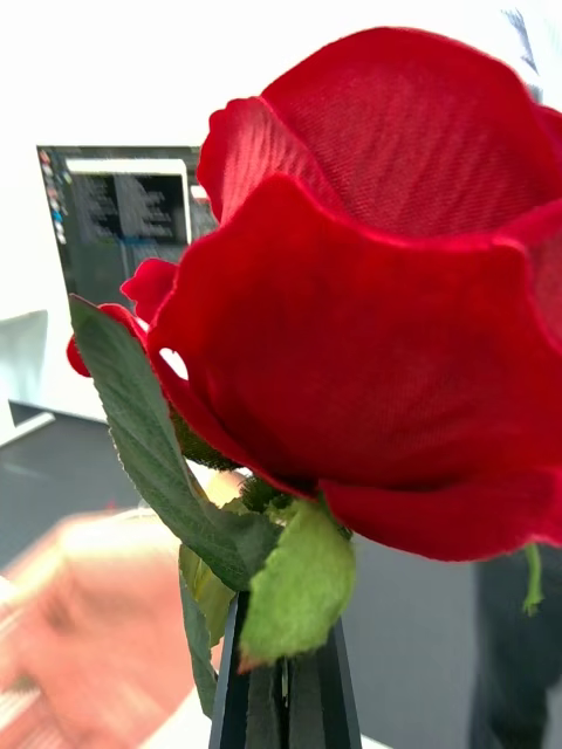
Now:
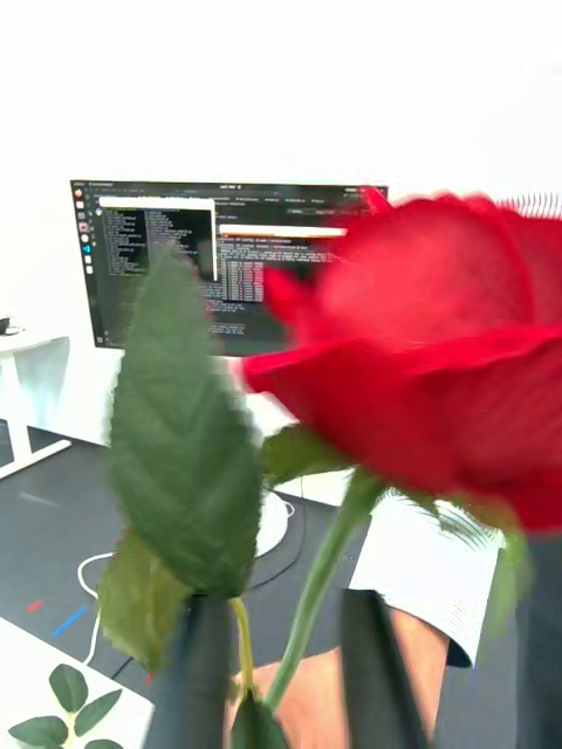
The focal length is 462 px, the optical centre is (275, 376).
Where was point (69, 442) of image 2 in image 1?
[52, 416]
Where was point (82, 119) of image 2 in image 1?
[47, 82]
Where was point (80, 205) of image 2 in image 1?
[48, 171]
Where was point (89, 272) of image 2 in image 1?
[62, 241]
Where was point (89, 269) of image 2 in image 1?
[62, 239]
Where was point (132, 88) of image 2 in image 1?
[97, 47]
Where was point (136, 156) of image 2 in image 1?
[105, 120]
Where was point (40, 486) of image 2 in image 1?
[25, 459]
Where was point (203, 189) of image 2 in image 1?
[173, 152]
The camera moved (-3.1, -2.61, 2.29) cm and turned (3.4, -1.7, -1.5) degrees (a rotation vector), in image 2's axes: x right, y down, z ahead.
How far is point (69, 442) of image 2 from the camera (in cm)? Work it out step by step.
Match in image 1: (52, 416)
Lens distortion: small
With the camera's turn undone = (52, 416) rotated by (-3.4, 1.7, 1.5) degrees = (66, 437)
Parallax in y = 437 - 442 = -5 px, too small to triangulate
Depth by eye ~ 274.0 cm
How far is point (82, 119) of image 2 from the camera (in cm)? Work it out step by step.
Match in image 1: (47, 82)
Lens distortion: small
With the camera's turn undone = (47, 82) rotated by (-3.4, 1.7, 1.5) degrees = (78, 117)
Parallax in x = 78 - 82 = -4 px, too small to triangulate
Depth by eye ~ 198.9 cm
